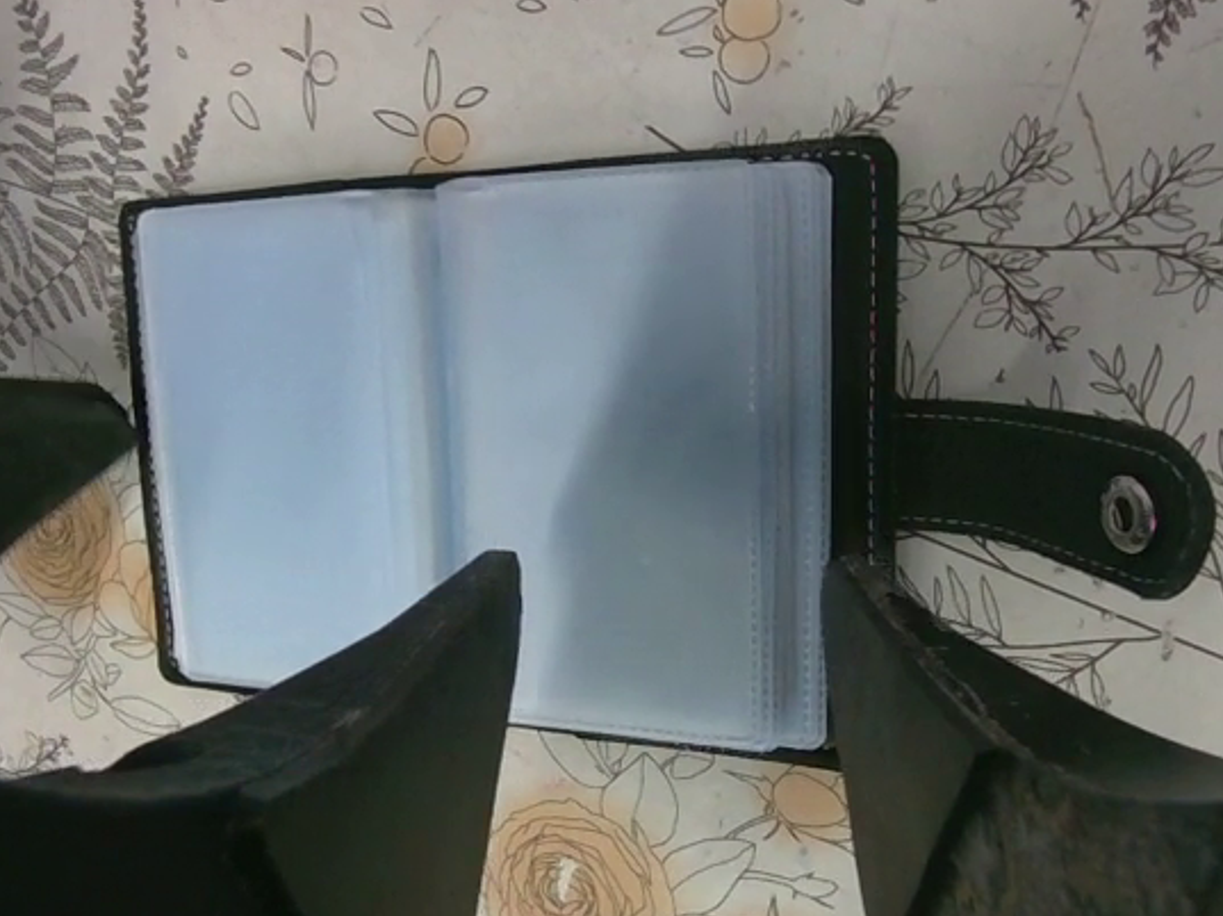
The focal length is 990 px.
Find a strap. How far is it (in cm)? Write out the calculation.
Position in the image: (1078, 486)
Opposite edges: (1032, 551), (1071, 412)
Apparent span = sqrt((1071 - 1032)^2 + (551 - 412)^2) = 144 px
Real span ≈ 2.2 cm
Distance = focal length * real span / apparent span = 990 * 2.2 / 144 = 15.1 cm
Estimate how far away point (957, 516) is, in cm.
15.6
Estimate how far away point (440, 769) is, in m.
0.098
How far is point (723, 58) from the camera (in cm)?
16.4
